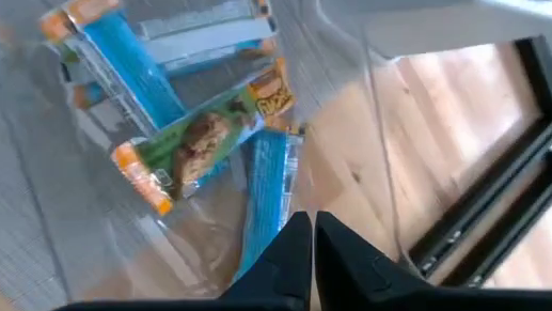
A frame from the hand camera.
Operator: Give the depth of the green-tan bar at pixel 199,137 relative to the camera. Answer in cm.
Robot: 20.4 cm
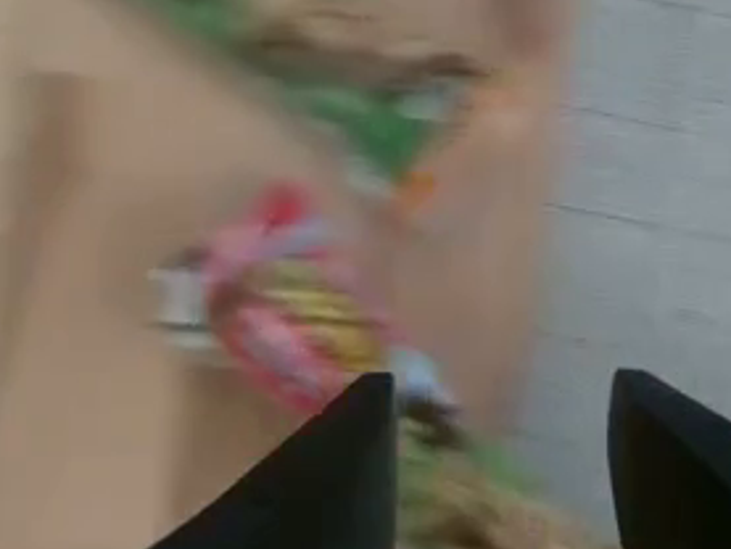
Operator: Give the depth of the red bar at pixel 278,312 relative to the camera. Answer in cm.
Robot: 20.4 cm
